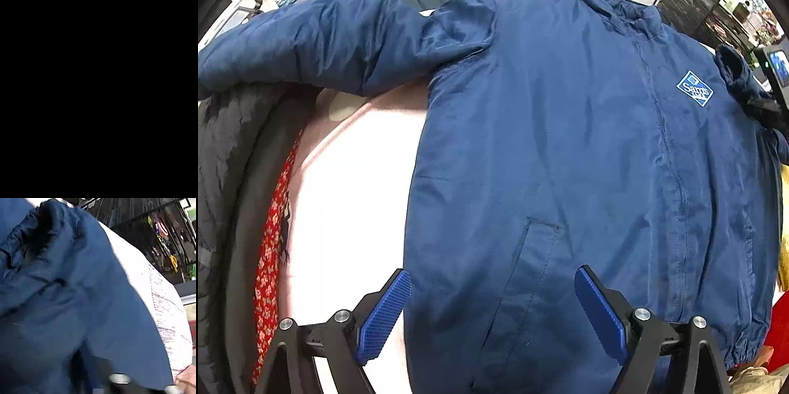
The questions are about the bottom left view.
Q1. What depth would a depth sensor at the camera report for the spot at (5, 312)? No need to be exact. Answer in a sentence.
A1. Along the camera's viewing axis, the spot at (5, 312) is 0.10 meters out.

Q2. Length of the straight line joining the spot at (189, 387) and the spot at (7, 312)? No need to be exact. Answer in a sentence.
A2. The direct distance between the spot at (189, 387) and the spot at (7, 312) works out to 0.43 meters.

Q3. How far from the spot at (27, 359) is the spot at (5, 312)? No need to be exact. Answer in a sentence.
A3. The segment joining the spot at (5, 312) and the spot at (27, 359) has a length of 0.03 meters.

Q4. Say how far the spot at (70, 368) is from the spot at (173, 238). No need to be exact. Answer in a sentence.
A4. The vector from the spot at (70, 368) to the spot at (173, 238) has a length of 0.74 meters.

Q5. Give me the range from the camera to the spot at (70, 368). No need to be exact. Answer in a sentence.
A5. The estimated depth of the spot at (70, 368) from the camera is 0.11 meters.

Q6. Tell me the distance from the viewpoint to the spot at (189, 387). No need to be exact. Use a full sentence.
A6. The distance from the camera to the spot at (189, 387) comes out to 0.37 meters.

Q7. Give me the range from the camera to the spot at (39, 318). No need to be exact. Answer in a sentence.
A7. The camera sees the spot at (39, 318) at a depth of 0.10 meters.

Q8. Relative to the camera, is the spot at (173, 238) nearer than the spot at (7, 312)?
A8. nope

